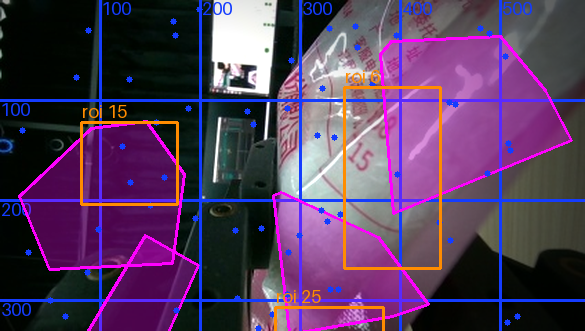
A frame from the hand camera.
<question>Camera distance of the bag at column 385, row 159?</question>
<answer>Roughly 0.06m</answer>
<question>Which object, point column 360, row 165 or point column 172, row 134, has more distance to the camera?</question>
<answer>Point column 172, row 134</answer>
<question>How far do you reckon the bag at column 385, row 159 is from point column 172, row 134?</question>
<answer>Roughly 2.14m</answer>
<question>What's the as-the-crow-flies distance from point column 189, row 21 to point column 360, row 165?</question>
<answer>Roughly 2.33m</answer>
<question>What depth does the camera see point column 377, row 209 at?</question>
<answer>Roughly 0.07m</answer>
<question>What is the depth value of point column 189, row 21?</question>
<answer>Roughly 2.04m</answer>
